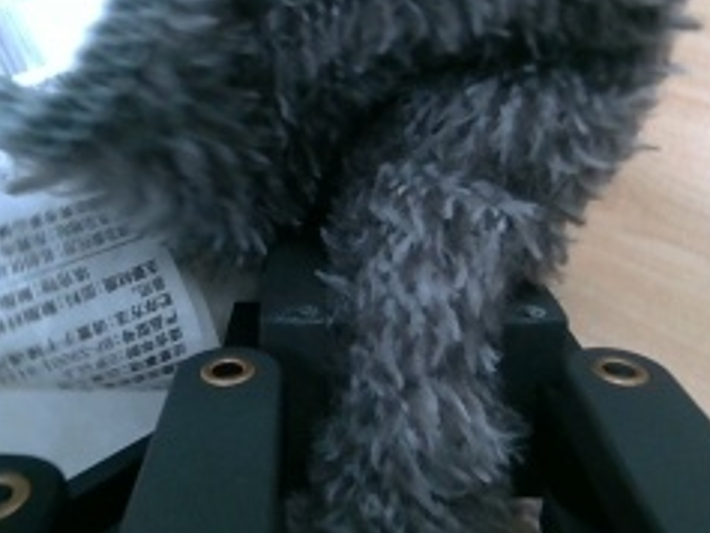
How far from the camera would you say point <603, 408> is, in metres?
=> 0.068 m
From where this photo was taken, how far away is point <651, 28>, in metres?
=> 0.077 m
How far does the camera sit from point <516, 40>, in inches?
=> 3.1 in
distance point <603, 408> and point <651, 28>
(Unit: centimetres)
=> 4.5 cm
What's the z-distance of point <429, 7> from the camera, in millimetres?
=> 79 mm
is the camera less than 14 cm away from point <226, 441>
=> yes
